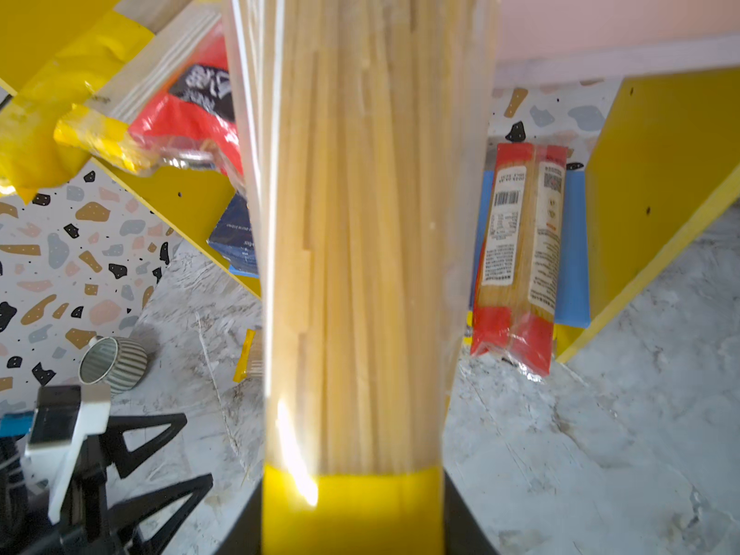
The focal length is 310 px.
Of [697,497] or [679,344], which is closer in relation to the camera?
[697,497]

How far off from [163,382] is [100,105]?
0.56 m

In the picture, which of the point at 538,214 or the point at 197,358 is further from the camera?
the point at 197,358

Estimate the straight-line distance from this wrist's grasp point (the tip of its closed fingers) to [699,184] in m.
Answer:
0.24

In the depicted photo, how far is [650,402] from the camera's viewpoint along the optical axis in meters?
0.41

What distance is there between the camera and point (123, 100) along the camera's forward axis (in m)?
0.18

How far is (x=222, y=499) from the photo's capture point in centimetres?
47.4

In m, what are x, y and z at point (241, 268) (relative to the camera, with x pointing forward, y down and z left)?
(0.459, -0.013, 0.195)

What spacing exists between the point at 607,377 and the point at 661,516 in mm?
142

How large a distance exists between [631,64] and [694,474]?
0.46m

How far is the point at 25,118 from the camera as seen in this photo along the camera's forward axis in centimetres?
18.9

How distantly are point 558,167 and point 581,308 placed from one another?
17.0 cm

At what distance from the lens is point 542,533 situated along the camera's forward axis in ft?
1.24

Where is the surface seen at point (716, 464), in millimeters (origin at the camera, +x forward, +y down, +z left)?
(373, 197, -389)

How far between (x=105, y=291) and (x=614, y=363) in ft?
3.17

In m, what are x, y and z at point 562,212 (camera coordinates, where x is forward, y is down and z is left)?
(0.390, -0.074, -0.233)

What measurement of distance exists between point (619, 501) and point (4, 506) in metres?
0.59

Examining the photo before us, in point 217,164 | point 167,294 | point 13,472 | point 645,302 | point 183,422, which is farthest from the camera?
point 167,294

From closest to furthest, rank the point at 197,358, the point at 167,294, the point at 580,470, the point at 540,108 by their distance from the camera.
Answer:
the point at 580,470 → the point at 540,108 → the point at 197,358 → the point at 167,294

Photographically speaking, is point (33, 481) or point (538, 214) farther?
point (538, 214)

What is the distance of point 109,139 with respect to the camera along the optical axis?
16.7 cm

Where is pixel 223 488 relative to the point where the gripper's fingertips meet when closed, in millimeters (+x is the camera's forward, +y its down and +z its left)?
(386, 262, 226)

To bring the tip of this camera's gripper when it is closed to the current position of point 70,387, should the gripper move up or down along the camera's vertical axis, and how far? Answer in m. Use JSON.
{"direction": "down", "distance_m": 0.033}

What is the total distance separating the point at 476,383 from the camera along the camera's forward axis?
466 mm

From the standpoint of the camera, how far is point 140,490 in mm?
510

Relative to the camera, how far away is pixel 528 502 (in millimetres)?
392

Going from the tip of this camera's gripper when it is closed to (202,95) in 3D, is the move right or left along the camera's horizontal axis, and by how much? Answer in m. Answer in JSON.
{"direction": "left", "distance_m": 0.072}
